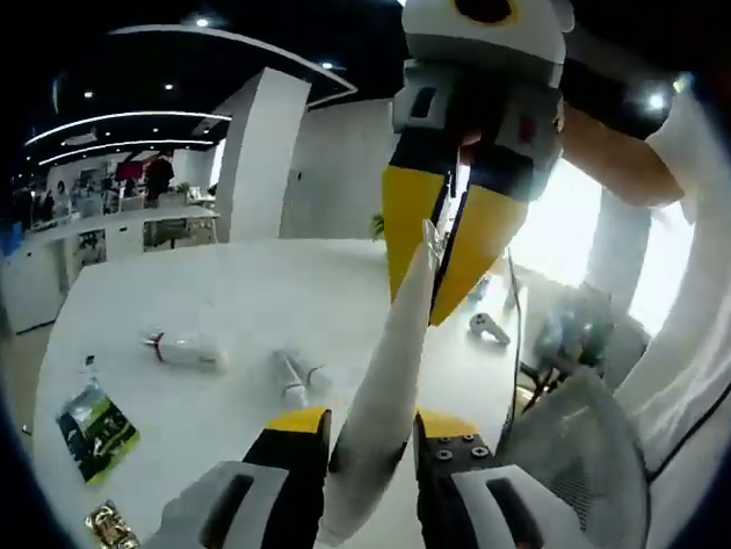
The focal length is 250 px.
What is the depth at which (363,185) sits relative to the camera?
2868mm

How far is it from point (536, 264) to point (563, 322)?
2.832 feet

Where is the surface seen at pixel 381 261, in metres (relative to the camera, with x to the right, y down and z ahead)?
(0.076, -0.062, 1.190)

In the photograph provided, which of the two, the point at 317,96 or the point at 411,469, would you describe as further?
the point at 317,96

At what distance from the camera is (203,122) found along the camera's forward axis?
3639mm

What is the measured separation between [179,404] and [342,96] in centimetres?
378.1

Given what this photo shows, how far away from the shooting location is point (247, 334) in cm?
41.3

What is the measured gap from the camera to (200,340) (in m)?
0.355

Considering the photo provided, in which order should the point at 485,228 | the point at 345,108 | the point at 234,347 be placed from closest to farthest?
1. the point at 485,228
2. the point at 234,347
3. the point at 345,108

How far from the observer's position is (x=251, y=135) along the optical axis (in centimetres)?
214.0

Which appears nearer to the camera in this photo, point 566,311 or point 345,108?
point 566,311

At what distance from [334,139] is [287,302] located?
10.210 feet

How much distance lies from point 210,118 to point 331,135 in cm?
303.8

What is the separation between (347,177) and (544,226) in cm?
234.2

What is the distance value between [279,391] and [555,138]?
37.8 centimetres

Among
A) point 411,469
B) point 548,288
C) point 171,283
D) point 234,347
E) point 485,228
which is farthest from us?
point 548,288

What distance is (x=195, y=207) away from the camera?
2430 millimetres

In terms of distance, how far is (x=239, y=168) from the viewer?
222.5 centimetres

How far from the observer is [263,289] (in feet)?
2.018

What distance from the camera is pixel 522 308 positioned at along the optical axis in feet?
3.221

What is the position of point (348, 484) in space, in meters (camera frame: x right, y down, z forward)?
(-0.008, 0.081, 0.070)

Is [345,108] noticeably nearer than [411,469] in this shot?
No

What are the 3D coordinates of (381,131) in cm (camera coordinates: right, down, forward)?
(17.5, -177.2, 266.1)
